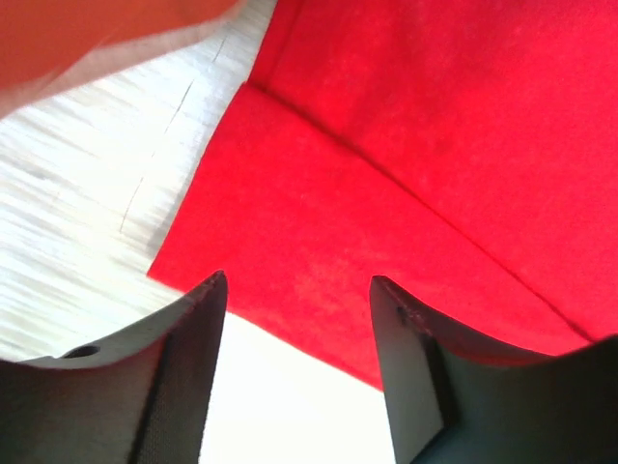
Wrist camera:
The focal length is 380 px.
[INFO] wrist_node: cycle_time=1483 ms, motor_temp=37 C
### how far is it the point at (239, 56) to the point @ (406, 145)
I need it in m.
roughly 0.086 m

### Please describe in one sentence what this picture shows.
Two dark gripper fingers are positioned over a bright red piece of fabric lying on a pale surface, with a blurred orange-red object at the upper left.

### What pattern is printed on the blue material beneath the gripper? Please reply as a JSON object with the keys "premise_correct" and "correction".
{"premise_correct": false, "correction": "The material is red rather than blue, and no printed pattern is visible on it."}

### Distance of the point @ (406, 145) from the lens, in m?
0.179 m.

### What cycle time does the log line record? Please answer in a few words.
1483 ms

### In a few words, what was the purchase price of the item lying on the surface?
The photo cannot show its price.

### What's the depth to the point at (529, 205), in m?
0.188 m or so.

